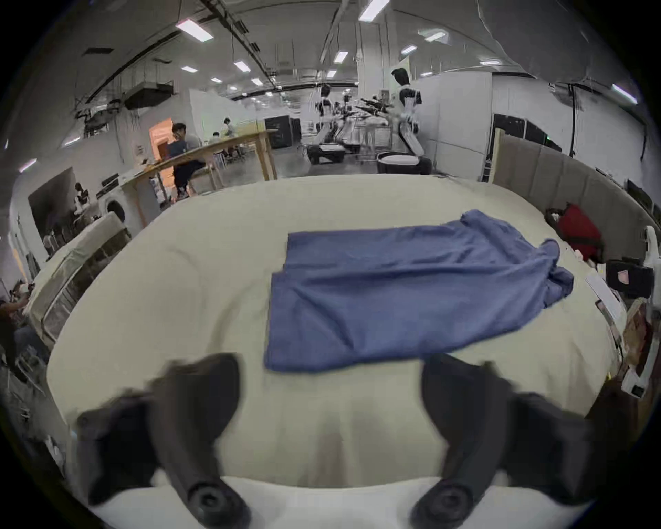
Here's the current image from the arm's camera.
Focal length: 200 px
Which one is more distant from the lens: pixel [334, 171] or pixel [355, 222]?
Pixel [334, 171].
Which one is more distant from the lens: pixel [423, 122] or pixel [500, 278]?
Pixel [423, 122].
Which one is more distant from the lens: pixel [269, 300] or pixel [285, 228]?
Pixel [285, 228].
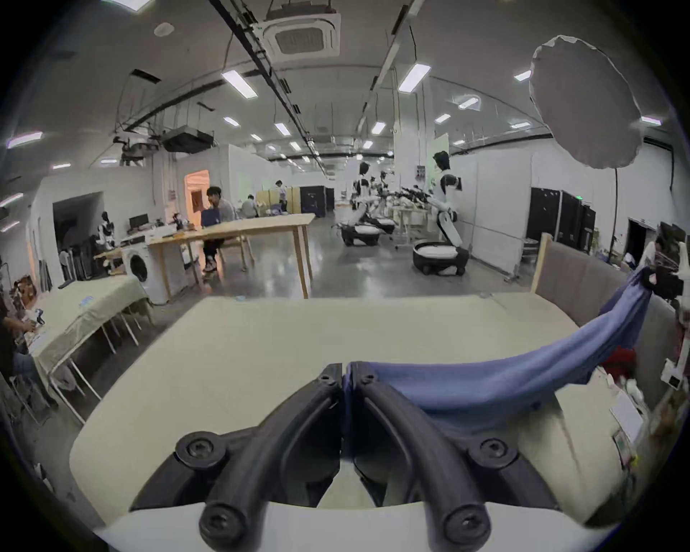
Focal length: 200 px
Which one is more distant from the lens: pixel [168, 295] or pixel [360, 172]?
Pixel [360, 172].
Which one is more distant from the lens: pixel [232, 273] or pixel [327, 344]?
Pixel [232, 273].
Which one is more distant from the lens: pixel [175, 349] or pixel [221, 389]?
Pixel [175, 349].
